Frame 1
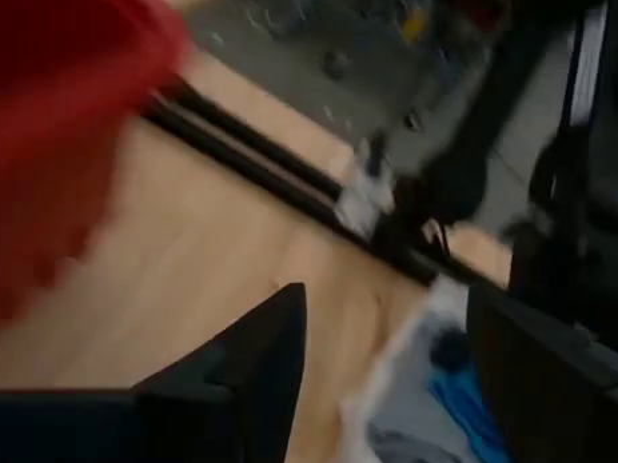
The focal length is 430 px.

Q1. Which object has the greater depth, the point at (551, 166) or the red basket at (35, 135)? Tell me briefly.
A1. The point at (551, 166) is further.

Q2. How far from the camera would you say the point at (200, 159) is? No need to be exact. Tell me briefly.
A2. The depth is 21 inches.

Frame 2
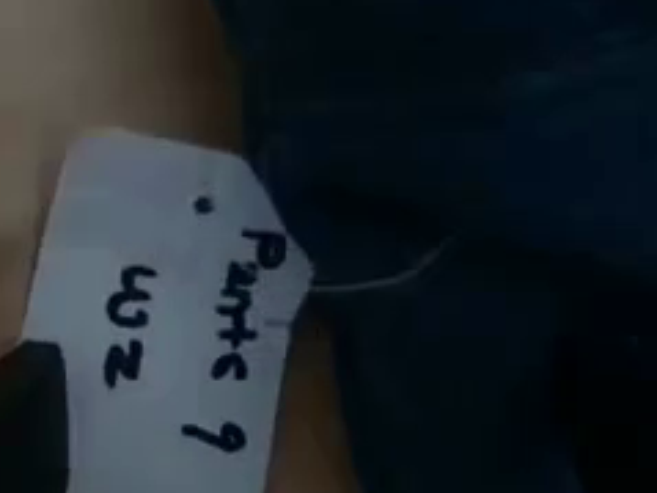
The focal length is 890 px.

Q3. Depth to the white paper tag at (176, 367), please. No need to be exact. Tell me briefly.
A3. 4 inches or so.

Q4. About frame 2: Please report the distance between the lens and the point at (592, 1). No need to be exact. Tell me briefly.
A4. That's 4 inches.

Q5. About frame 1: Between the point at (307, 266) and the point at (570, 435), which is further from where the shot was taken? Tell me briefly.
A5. The point at (307, 266) is more distant.

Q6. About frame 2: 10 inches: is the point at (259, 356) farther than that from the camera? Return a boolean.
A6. false

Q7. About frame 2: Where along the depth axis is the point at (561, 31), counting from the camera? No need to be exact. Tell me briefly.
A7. About 4 inches.

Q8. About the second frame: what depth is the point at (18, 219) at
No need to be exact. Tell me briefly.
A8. Maybe 4 inches.

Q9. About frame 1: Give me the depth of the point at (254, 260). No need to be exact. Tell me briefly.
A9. 19 inches or so.

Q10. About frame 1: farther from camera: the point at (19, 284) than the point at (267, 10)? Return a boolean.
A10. false

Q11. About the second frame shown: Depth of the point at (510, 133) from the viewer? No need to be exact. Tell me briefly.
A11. 4 inches from the camera.

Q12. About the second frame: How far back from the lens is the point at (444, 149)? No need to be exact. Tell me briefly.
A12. 4 inches, roughly.

